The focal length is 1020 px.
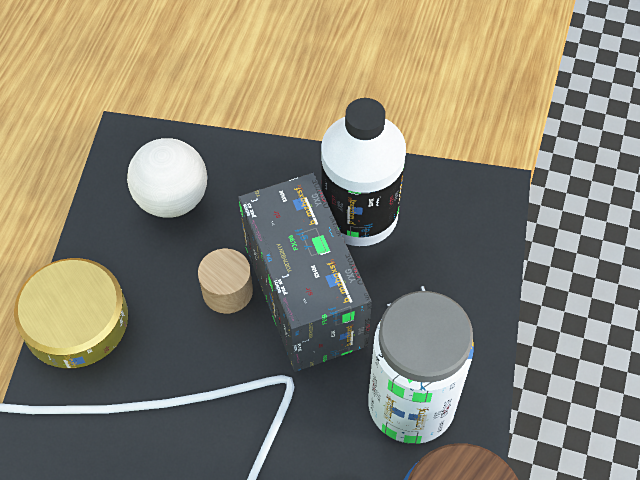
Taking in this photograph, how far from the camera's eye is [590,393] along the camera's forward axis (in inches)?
67.58

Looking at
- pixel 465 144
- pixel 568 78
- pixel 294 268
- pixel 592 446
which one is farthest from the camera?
pixel 568 78

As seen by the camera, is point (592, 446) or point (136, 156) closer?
point (136, 156)

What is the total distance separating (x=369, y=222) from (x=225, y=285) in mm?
128

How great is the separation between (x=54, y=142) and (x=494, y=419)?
0.459m

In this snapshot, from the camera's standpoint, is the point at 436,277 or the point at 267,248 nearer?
the point at 267,248

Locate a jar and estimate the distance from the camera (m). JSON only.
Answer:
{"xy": [419, 366], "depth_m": 0.662}

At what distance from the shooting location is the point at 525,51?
3.185ft

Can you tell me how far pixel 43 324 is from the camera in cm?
78.8

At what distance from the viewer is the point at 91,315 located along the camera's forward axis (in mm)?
792

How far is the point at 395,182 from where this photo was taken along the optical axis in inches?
31.39

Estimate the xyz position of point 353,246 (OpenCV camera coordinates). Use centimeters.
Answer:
(2.8, 0.6, 86.2)

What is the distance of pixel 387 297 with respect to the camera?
83.8cm

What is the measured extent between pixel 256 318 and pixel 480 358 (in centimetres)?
18.3

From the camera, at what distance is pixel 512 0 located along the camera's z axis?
3.292ft

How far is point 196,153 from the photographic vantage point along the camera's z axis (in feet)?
2.788

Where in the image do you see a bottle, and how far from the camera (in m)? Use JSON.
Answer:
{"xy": [363, 172], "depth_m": 0.773}

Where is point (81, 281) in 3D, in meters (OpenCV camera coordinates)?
(-0.189, 0.033, 0.807)

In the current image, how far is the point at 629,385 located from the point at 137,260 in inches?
44.28
